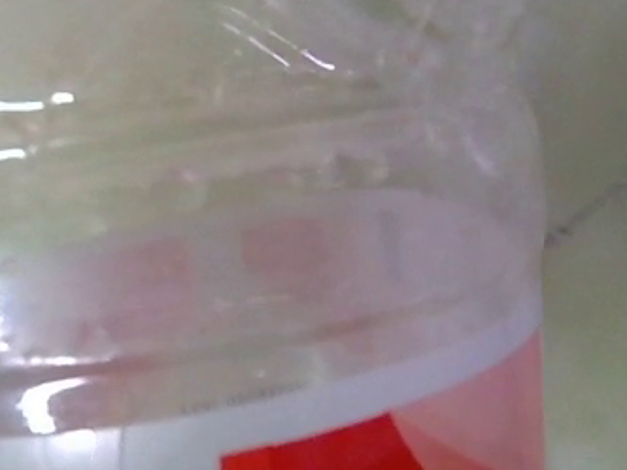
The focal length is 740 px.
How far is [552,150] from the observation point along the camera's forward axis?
0.554 ft

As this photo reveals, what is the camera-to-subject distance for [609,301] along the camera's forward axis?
174mm

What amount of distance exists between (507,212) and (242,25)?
0.072 meters

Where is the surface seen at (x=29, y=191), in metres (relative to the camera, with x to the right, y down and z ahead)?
(-0.063, -0.010, 0.157)

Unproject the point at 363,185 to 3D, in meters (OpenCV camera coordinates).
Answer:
(0.011, -0.011, 0.164)

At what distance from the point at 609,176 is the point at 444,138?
0.038 metres

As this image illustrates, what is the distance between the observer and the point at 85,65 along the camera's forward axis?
0.156 meters

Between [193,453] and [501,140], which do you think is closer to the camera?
[193,453]

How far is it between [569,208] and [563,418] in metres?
0.048

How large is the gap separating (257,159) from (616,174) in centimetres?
8.1

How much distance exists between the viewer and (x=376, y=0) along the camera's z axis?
0.161 m

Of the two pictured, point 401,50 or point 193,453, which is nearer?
point 193,453

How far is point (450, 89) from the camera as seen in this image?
16.5cm

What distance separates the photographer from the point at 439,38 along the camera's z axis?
0.163 metres

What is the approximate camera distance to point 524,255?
0.556ft

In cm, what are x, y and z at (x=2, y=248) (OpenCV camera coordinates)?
(-6.8, 0.3, 15.5)

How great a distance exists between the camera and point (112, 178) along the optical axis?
0.523ft

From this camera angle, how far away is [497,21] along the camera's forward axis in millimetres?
164

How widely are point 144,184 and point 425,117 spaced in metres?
0.064
